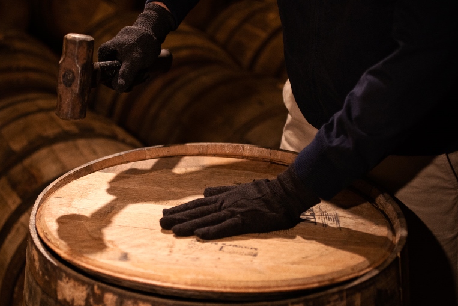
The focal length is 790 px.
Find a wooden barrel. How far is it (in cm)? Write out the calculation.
Location: (194, 94)
Edges: (87, 32), (285, 116)
Apparent size = √((285 - 87)² + (116 - 32)²) = 215 px
Actual size ≈ 60.9 cm
Depth = focal length · actual size / apparent size = 790 · 60.9 / 215 = 223.8 cm
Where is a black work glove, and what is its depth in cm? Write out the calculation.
Location: (243, 209)
Edges: (161, 225), (314, 194)
Apparent size = √((314 - 161)² + (225 - 194)²) = 156 px
Actual size ≈ 25.3 cm
Depth = focal length · actual size / apparent size = 790 · 25.3 / 156 = 128.1 cm
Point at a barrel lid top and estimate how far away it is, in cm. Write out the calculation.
Location: (195, 267)
Edges: (35, 208), (401, 245)
Apparent size = √((401 - 35)² + (245 - 208)²) = 368 px
Actual size ≈ 58.4 cm
Depth = focal length · actual size / apparent size = 790 · 58.4 / 368 = 125.4 cm
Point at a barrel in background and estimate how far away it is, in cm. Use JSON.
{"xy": [12, 188], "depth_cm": 183.4}
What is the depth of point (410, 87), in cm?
119.4
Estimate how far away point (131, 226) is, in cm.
126.9
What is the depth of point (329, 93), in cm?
142.3
